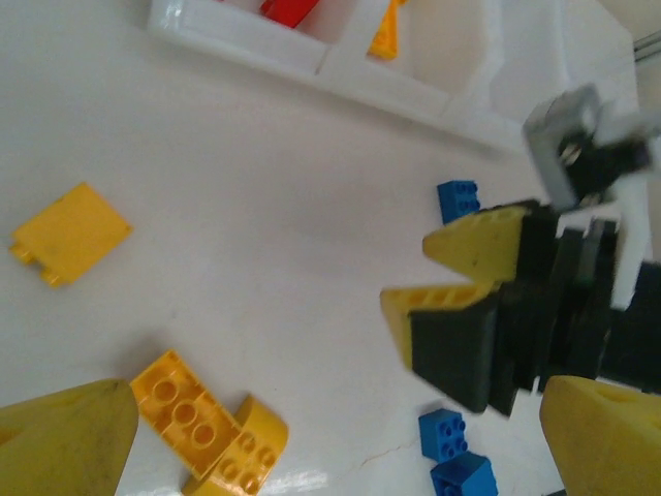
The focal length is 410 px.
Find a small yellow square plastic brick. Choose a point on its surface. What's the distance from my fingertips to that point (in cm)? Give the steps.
Where the fingertips would meet: at (337, 398), depth: about 9.4 cm
Small yellow square plastic brick: at (74, 233), depth: about 18.4 cm
Forward = object depth - fingertip depth = 18.4 - 9.4 = 9.0 cm
Right of the fingertips: about -11.8 cm
Down from the fingertips: about -4.1 cm
Straight-line distance = sqrt(forward^2 + right^2 + down^2) = sqrt(9.0^2 + (-11.8)^2 + (-4.1)^2) = 15.4 cm
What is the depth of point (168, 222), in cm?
23.8
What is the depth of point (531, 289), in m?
0.16
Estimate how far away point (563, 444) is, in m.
0.09
